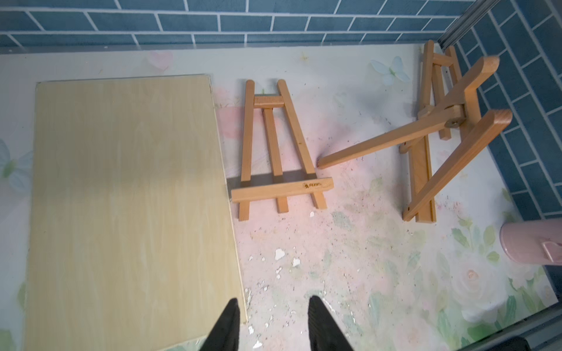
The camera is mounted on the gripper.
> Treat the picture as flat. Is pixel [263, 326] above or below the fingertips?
below
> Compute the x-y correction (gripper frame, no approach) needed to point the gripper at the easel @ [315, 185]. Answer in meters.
right 0.076, then down 0.075
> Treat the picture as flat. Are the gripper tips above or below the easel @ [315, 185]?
below
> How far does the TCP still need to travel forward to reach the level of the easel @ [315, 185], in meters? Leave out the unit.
0.268
